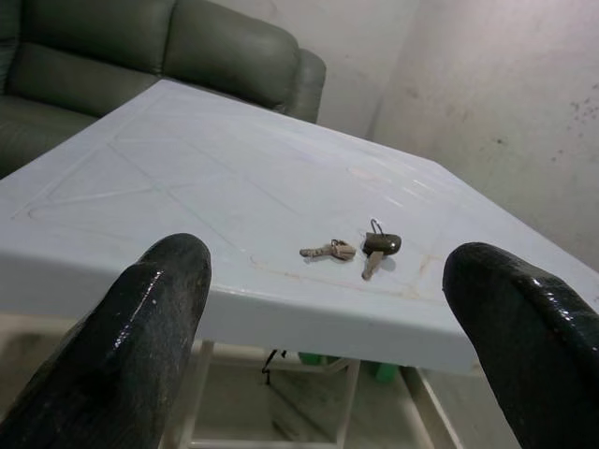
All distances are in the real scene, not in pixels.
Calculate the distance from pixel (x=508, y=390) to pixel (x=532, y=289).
2.2 cm.
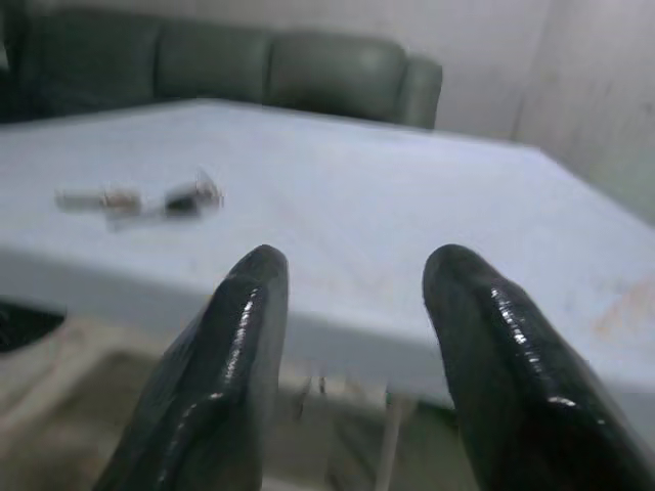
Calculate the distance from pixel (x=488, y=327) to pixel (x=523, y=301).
0.8 cm.
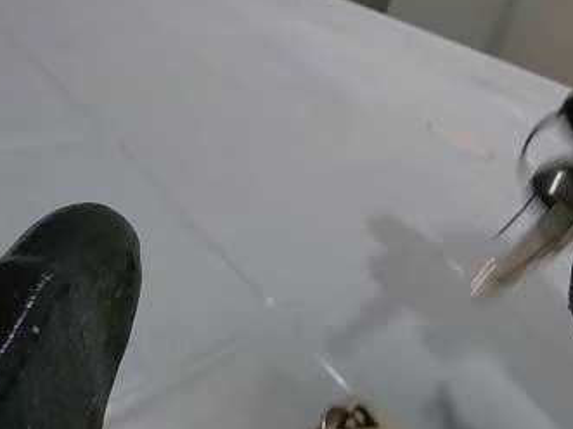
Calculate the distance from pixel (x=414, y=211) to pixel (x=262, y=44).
22.1 cm.
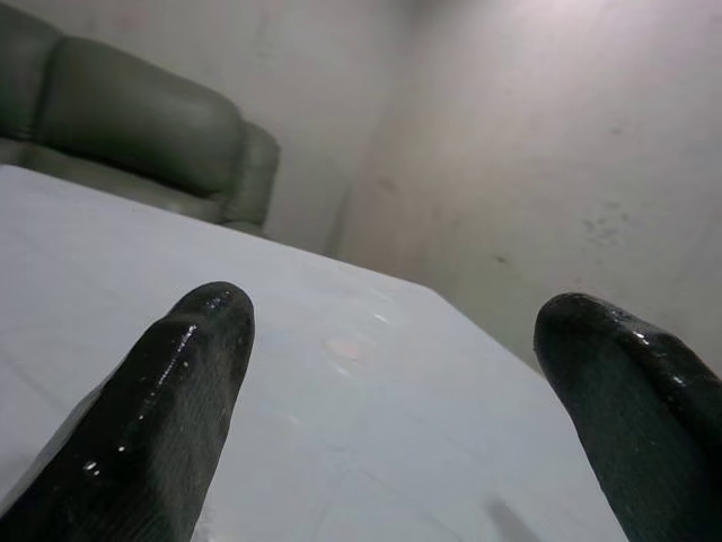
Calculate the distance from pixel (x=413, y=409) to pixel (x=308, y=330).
14.4 cm.
